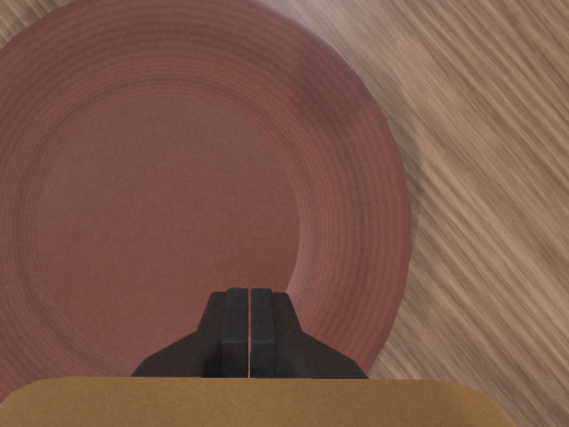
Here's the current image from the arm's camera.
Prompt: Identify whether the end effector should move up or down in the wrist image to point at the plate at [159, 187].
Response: up

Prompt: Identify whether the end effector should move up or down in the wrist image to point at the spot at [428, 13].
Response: up

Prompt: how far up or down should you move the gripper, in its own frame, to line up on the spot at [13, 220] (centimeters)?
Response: up by 0.9 cm

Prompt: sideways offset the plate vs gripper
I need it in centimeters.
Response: left by 4.2 cm

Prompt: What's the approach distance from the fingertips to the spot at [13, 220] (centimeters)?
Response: 8.0 cm

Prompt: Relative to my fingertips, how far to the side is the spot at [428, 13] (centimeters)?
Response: right by 8.0 cm

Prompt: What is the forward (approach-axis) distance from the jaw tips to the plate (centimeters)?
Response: 8.4 cm

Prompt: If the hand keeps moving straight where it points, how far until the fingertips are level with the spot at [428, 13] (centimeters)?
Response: 10.4 cm

